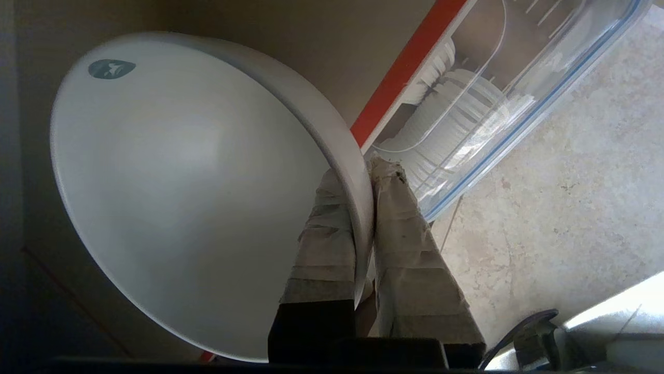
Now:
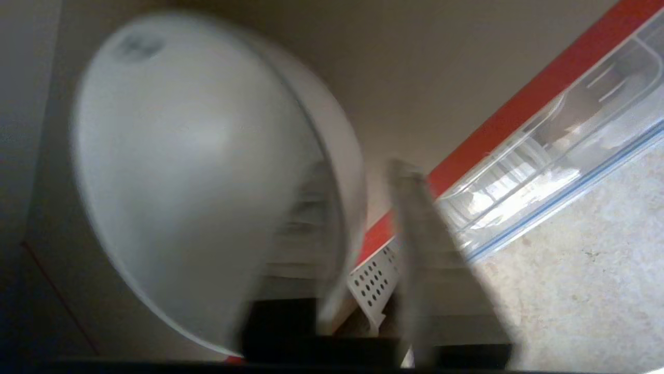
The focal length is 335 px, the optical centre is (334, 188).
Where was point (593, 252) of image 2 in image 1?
[568, 185]
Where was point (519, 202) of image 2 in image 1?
[479, 141]
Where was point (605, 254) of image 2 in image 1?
[579, 186]
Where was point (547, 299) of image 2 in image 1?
[531, 237]
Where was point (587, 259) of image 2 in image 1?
[563, 193]
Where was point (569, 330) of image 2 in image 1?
[555, 261]
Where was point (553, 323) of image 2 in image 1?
[539, 257]
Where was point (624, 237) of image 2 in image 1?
[594, 166]
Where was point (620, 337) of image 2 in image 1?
[600, 260]
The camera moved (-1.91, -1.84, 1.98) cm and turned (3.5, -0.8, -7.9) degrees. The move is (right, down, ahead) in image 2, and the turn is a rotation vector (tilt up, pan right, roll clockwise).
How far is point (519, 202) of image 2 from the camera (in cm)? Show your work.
Same point in image 1: (479, 141)
Lens distortion: small
With the camera's turn undone = (479, 141) rotated by (-3.5, 0.8, 7.9) degrees = (488, 182)
Shift in x = 488 - 519 = -31 px
Pixels from centre = 488 - 334 = 154 px
Depth = (focal length * move right - pixels from centre * move ahead) / shift = (335 * (-1.91) - 154 * 1.98) / (-31) = (-639.85 - 304.92) / (-31) = -944.77 / (-31) = 30.5 cm
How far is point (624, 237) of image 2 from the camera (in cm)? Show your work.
Same point in image 1: (594, 166)
Lens distortion: small
With the camera's turn undone = (594, 166) rotated by (-3.5, 0.8, 7.9) degrees = (601, 223)
Shift in x = 601 - 624 = -23 px
Pixels from centre = 601 - 334 = 267 px
Depth = (focal length * move right - pixels from centre * move ahead) / shift = (335 * (-1.91) - 267 * 1.98) / (-23) = (-639.85 - 528.66) / (-23) = -1168.51 / (-23) = 50.8 cm
